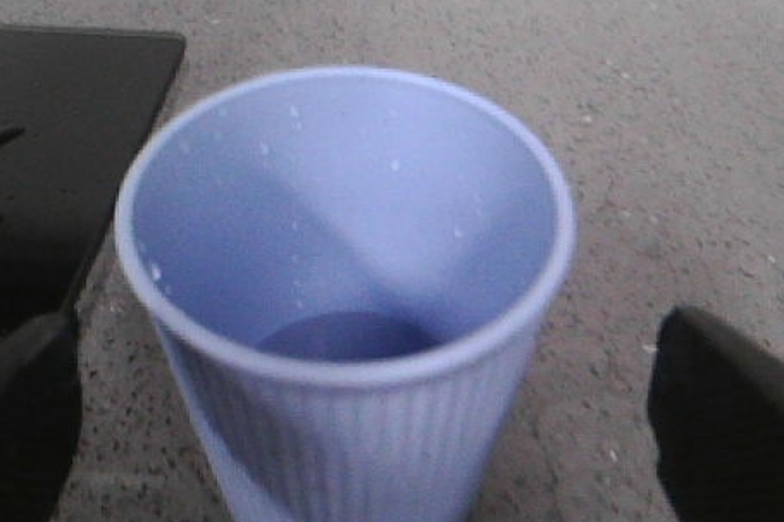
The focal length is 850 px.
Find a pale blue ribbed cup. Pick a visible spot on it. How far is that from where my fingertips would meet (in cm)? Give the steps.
Where the fingertips would meet: at (388, 372), depth ≈ 11.7 cm
Pale blue ribbed cup: at (347, 317), depth ≈ 21.7 cm
Forward = object depth - fingertip depth = 21.7 - 11.7 = 10.0 cm
Right of the fingertips ≈ -0.8 cm
Down from the fingertips ≈ 1.4 cm
Total distance = √(forward² + right² + down²) = √(10.0² + (-0.8)² + 1.4²) = 10.1 cm
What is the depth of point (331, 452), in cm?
14.4
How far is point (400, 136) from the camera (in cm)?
19.9
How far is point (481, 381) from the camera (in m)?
0.15
